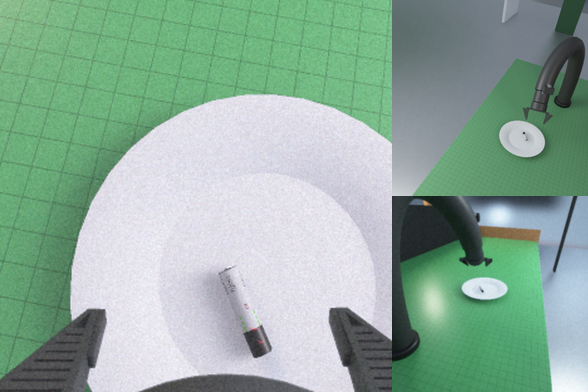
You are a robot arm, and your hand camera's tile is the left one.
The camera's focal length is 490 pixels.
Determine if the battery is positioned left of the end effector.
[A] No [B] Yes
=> A
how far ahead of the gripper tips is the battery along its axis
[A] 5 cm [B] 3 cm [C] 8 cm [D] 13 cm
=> C
